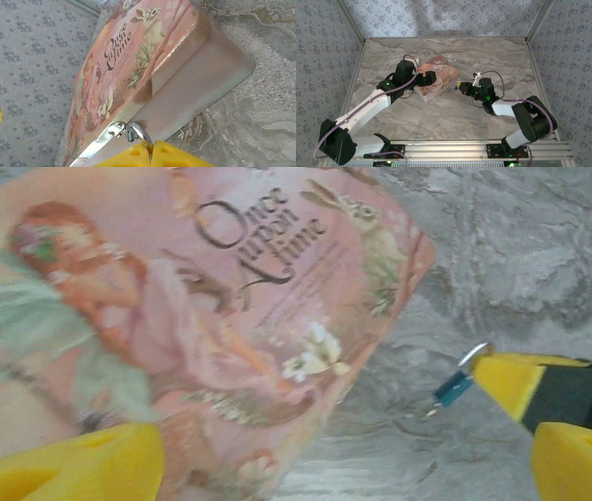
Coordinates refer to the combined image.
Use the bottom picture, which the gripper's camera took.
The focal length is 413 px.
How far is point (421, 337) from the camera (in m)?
0.368
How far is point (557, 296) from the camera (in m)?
0.487
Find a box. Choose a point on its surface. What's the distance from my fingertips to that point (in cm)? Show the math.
Where the fingertips would meet: at (346, 446), depth ≈ 9.3 cm
Box: at (211, 270), depth ≈ 20.7 cm
Ahead = object depth - fingertip depth = 20.7 - 9.3 = 11.4 cm
Right of the fingertips ≈ -6.6 cm
Down from the fingertips ≈ -4.6 cm
Total distance = √(ahead² + right² + down²) = √(11.4² + (-6.6)² + (-4.6)²) = 14.0 cm
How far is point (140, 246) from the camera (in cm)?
19.3
